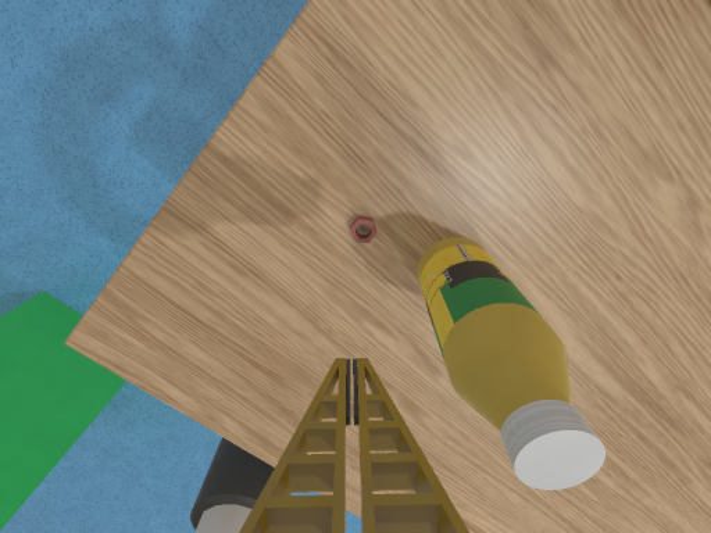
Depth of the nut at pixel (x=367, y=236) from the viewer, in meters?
Around 0.243 meters.
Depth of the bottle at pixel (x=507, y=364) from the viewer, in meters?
Around 0.141 meters.
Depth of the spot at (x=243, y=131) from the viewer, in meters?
Around 0.221 meters.
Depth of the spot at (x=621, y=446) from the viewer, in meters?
Around 0.332 meters.
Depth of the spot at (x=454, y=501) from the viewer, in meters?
Around 0.369 meters.
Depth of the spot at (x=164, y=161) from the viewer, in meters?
Around 0.974 meters.
